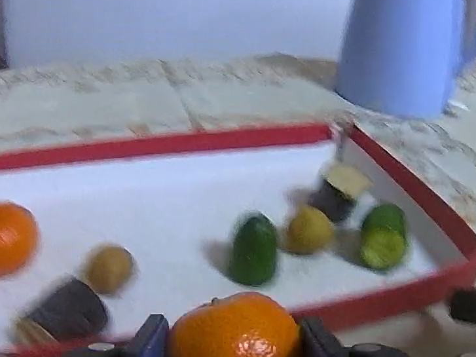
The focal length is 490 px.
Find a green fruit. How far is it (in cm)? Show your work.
Position in the image: (255, 245)
Edges: (232, 246), (278, 253)
Size in pixels = sqrt((278 - 232)^2 + (253 - 246)^2) = 47 px
Physical size ≈ 2.5 cm
Depth = focal length * physical size / size in pixels = 490 * 2.5 / 47 = 26.1 cm
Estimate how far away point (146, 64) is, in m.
0.641
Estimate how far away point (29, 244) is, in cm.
25.6
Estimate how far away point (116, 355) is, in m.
0.106
